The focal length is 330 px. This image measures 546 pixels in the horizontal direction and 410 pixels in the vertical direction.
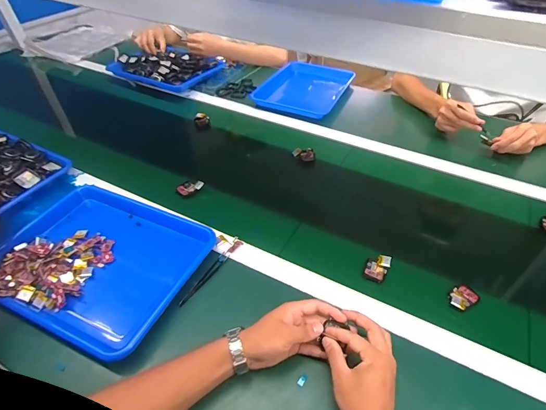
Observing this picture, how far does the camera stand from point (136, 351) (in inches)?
19.28

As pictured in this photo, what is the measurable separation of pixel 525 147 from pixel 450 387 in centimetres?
59.0

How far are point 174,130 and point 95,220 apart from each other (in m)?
1.26

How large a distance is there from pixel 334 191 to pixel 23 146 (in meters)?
0.70

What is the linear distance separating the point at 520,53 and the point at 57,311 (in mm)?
650

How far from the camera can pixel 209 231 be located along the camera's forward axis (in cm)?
59.6

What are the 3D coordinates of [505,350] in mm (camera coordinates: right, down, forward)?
(341, 213, 459)

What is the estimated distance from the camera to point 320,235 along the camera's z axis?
2.009 feet

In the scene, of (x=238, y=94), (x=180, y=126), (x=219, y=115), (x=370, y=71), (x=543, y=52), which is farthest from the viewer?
(x=370, y=71)

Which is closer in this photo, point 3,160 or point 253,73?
point 3,160

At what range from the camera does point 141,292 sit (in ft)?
1.79

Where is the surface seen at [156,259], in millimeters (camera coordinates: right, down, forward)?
(-199, 94, 588)

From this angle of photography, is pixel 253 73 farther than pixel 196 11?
Yes

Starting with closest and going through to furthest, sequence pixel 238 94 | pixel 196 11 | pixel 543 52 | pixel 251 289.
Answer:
pixel 543 52 → pixel 196 11 → pixel 251 289 → pixel 238 94

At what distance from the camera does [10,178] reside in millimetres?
712

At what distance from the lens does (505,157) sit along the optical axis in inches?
30.94

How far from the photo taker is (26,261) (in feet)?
1.85

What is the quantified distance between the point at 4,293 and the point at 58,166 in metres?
0.31

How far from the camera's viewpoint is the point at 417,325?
19.33 inches

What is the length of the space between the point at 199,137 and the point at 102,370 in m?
1.60

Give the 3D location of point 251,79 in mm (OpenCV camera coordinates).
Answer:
(-66, -405, 1077)

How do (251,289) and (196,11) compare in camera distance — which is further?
(251,289)

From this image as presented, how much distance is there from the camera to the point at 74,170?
755mm
